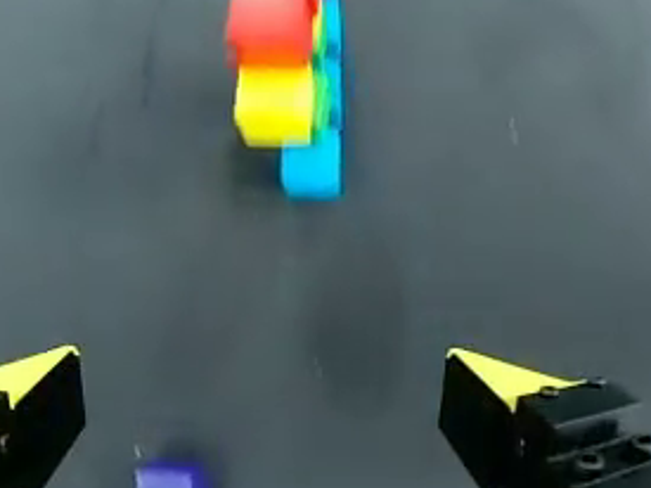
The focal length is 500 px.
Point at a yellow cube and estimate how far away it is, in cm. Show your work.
Location: (275, 98)
Edges: (235, 106), (313, 106)
Size in pixels = 313 - 235 = 78 px
True size ≈ 3.3 cm
Distance from the camera = focal length × true size / size in pixels = 500 × 3.3 / 78 = 21.2 cm
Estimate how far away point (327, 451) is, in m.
0.238
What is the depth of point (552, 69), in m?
0.291
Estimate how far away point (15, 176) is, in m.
0.323
